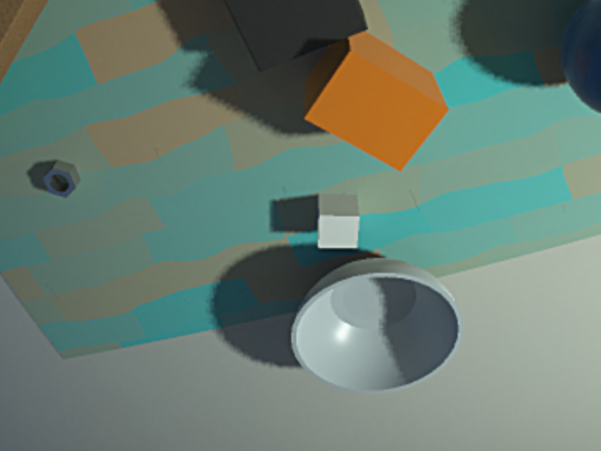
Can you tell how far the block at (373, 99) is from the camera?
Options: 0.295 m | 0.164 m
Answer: 0.295 m
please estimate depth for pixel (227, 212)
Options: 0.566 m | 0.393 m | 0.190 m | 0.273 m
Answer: 0.393 m
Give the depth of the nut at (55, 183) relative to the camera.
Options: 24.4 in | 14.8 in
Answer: 14.8 in
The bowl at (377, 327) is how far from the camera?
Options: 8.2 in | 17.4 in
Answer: 17.4 in
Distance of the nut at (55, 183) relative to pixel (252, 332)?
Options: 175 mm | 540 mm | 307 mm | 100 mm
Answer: 175 mm
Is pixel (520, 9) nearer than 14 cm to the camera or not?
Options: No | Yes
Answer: No
